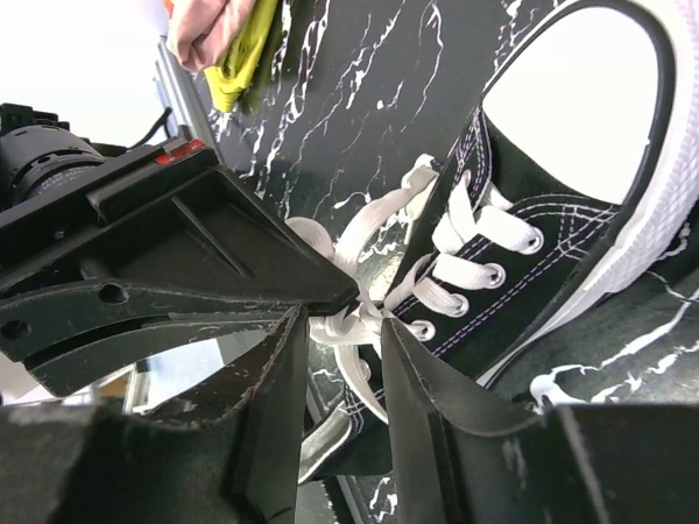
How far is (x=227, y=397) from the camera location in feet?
0.262

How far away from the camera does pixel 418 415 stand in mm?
75

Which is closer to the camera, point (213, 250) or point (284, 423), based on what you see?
point (284, 423)

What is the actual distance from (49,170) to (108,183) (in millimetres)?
48

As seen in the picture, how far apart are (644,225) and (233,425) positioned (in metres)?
0.133

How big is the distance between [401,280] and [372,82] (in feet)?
0.514

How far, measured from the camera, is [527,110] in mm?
151

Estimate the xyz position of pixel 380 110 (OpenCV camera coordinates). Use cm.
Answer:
(1.9, -9.4, 28.2)

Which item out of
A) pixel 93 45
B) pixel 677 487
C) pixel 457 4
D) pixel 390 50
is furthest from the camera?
pixel 93 45

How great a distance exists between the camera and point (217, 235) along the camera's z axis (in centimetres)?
17.4

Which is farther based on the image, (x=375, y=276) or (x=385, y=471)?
(x=375, y=276)

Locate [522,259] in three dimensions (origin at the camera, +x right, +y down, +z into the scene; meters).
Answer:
(0.057, -0.001, 0.152)

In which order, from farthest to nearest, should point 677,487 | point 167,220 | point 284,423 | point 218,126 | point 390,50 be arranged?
point 218,126 > point 390,50 > point 167,220 > point 284,423 > point 677,487

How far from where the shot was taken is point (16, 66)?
66.4cm

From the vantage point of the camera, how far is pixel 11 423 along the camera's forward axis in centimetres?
3.3

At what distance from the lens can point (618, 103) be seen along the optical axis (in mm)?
129

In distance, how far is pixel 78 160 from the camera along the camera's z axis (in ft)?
0.659

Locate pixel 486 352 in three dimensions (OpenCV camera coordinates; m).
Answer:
(0.055, 0.036, 0.183)

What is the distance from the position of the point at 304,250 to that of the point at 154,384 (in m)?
0.803

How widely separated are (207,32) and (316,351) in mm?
286

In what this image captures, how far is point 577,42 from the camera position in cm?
13.8

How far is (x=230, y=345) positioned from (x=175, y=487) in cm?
47.4

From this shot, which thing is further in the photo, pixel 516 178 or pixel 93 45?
pixel 93 45
